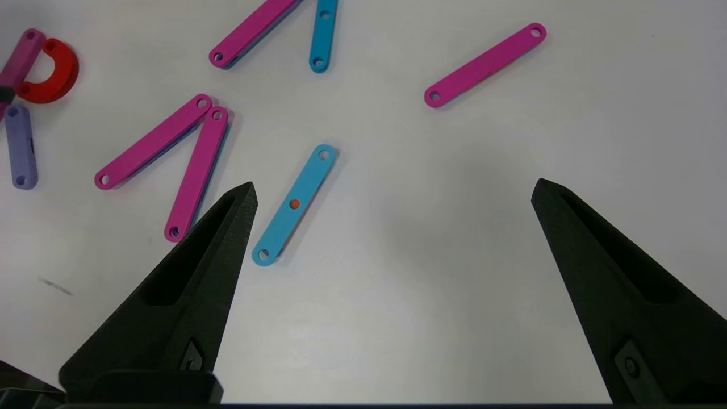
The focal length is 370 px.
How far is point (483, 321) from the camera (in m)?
0.306
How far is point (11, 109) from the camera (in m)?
0.356
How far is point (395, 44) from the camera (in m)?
0.354
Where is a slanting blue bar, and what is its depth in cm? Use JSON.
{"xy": [324, 26], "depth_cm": 35.1}
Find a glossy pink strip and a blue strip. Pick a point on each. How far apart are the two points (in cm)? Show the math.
Glossy pink strip: at (170, 129), depth ≈ 33.8 cm
Blue strip: at (316, 168), depth ≈ 32.4 cm
Offset in the image plane ≈ 14.1 cm
Depth offset = 33.8 - 32.4 = 1.4 cm
Total distance = √(offset in the image plane² + depth offset²) = √(14.1² + 1.4²) = 14.2 cm
